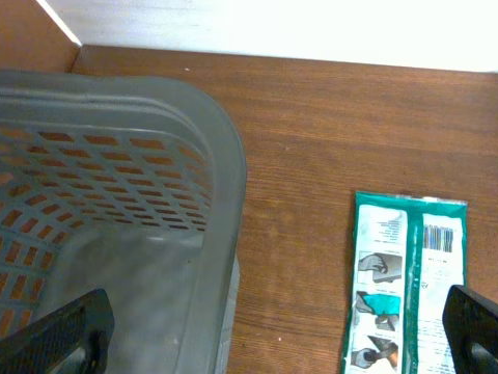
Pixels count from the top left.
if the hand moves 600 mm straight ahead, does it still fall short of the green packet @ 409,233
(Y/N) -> N
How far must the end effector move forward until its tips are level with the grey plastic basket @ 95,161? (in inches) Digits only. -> 7.0
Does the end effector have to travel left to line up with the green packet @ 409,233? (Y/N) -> N
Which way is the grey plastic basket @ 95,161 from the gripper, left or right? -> left
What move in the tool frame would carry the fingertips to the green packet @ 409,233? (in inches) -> right 6.4, down 6.5 and forward 11.2
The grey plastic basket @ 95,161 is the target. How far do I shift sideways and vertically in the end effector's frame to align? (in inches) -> left 5.8 and down 1.0
